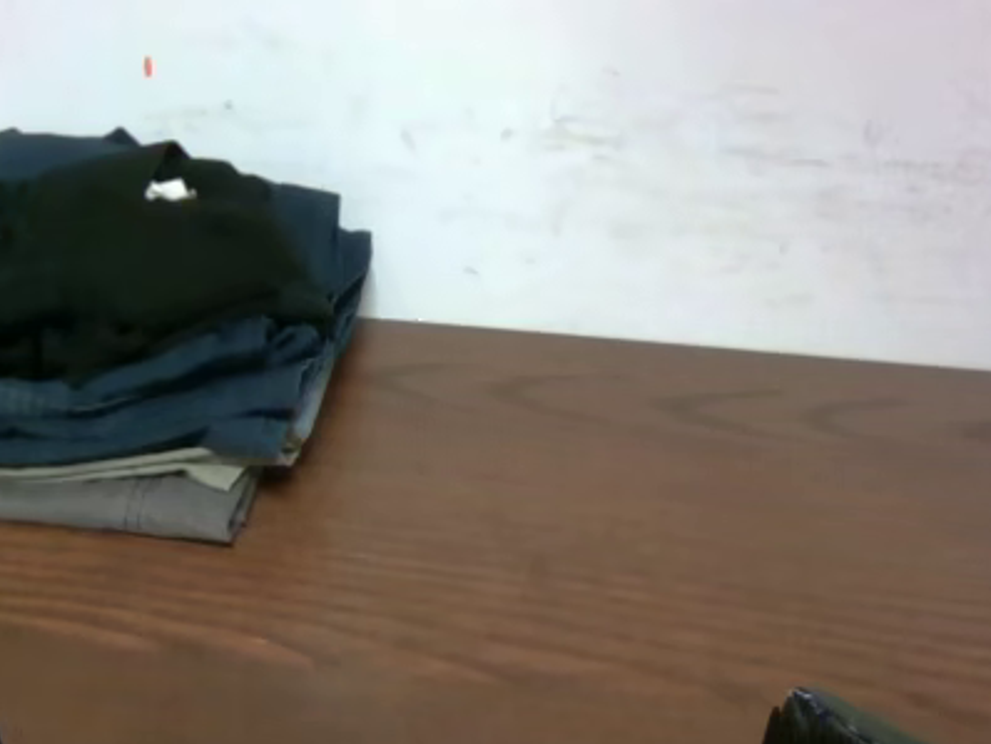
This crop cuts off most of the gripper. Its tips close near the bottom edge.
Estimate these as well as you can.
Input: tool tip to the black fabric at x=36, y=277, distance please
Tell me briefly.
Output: About 13.5 inches straight-line.
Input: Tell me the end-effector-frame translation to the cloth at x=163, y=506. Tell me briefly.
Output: You'd move 4.0 inches left, 4.4 inches down and 9.7 inches forward.
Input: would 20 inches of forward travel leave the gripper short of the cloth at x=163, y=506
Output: No
